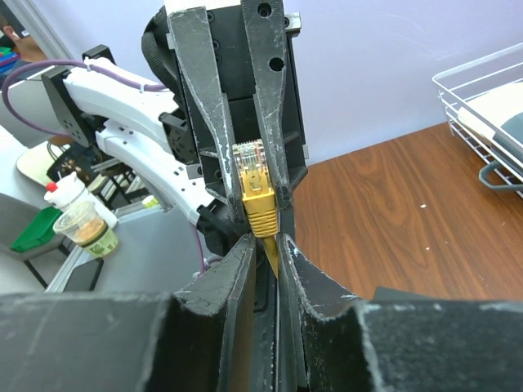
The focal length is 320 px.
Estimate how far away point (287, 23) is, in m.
0.186
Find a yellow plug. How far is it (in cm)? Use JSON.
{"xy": [249, 154], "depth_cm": 12.0}
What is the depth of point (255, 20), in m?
0.167
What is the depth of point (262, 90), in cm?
15.4
